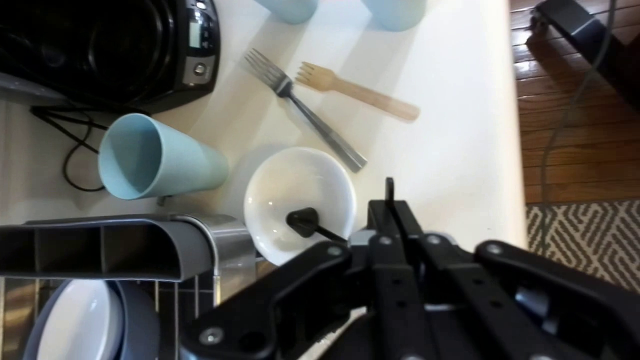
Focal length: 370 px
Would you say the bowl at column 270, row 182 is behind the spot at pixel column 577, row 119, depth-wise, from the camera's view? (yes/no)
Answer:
no
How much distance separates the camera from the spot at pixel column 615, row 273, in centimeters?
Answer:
108.9 centimeters
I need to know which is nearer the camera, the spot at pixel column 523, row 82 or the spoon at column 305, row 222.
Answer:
the spoon at column 305, row 222
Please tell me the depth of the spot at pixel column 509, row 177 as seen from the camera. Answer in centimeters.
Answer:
35.7 centimeters
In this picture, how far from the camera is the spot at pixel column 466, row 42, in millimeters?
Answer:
381 millimeters
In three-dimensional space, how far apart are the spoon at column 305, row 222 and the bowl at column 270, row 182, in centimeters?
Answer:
6.5 centimeters
